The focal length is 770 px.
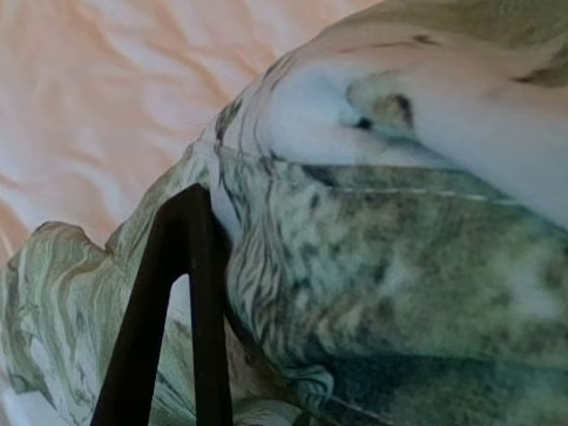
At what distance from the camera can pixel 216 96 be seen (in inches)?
24.10

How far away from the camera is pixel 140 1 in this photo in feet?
2.072

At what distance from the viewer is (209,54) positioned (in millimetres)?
630

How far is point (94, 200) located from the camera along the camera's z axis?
55.7 cm

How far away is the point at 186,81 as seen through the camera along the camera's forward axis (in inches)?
24.16
